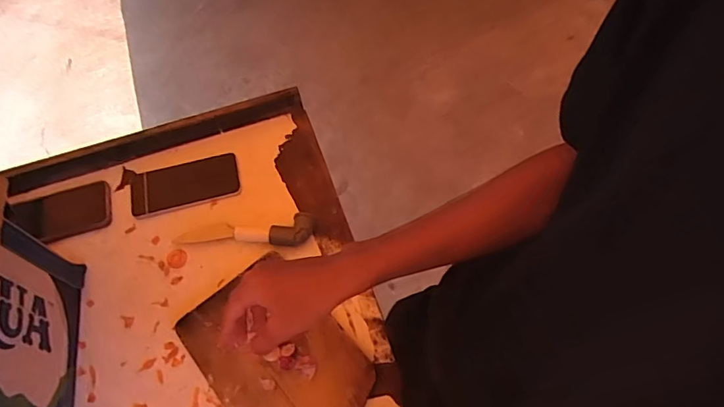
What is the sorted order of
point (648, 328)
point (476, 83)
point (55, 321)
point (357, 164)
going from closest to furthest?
point (648, 328)
point (55, 321)
point (357, 164)
point (476, 83)

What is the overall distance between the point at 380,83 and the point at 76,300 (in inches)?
52.55

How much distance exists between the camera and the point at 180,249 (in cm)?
70.7

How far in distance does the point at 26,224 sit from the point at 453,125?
4.240 feet

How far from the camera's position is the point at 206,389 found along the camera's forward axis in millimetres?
618

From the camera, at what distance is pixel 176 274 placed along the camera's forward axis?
2.277 feet

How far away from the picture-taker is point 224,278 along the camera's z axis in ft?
2.230

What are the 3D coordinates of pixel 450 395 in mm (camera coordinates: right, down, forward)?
(92, 199, 513)

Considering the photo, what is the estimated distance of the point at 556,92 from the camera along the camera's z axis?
1.686 meters

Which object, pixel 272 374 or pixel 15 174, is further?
pixel 15 174

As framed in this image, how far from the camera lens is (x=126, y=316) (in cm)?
67.1

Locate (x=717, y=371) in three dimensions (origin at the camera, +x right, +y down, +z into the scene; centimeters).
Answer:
(31.7, 15.0, 44.1)

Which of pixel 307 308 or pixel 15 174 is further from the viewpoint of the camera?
pixel 15 174

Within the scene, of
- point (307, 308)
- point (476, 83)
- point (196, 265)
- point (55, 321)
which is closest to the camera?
point (307, 308)

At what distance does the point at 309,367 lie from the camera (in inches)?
24.03

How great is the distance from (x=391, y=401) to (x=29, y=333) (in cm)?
42.0

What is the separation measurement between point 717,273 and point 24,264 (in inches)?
28.67

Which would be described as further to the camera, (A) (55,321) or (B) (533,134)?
(B) (533,134)

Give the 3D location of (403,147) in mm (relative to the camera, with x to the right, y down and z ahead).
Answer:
(142, -192, 1688)

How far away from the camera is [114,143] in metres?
0.775

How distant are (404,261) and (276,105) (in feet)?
1.525

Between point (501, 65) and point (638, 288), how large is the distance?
147.5 centimetres

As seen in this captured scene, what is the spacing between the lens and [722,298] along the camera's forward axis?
17.74 inches
